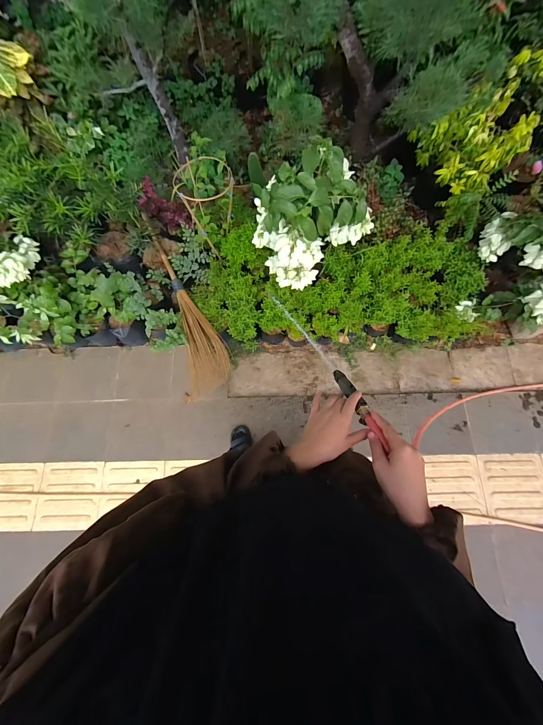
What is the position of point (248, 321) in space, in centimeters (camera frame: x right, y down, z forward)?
(-11.2, -19.6, 136.8)

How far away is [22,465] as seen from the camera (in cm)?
146.8

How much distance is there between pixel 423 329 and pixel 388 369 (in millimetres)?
304

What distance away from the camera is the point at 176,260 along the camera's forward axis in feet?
4.742

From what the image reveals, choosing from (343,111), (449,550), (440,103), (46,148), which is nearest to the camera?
(449,550)

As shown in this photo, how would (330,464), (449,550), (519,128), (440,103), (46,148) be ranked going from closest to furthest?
(449,550) → (330,464) → (440,103) → (519,128) → (46,148)

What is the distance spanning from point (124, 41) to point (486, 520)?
2.779m

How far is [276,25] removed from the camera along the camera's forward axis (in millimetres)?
944

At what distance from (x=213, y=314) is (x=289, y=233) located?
22.30 inches

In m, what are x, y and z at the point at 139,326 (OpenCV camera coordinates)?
(-0.706, -0.195, 1.520)

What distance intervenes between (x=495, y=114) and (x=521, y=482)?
5.928ft

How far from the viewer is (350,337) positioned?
1595 mm

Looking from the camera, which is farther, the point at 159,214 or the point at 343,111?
the point at 343,111

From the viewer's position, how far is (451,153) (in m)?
1.386

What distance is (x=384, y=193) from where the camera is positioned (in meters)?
1.628

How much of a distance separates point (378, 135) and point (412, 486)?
8.040 feet

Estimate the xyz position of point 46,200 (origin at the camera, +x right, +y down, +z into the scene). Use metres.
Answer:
(-0.934, -0.671, 1.174)

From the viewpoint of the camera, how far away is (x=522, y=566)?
1404 millimetres

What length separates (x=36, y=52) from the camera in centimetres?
138.0

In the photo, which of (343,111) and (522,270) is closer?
(522,270)

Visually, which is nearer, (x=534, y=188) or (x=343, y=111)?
(x=534, y=188)

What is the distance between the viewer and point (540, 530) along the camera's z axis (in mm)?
1489

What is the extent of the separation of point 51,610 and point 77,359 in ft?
5.823
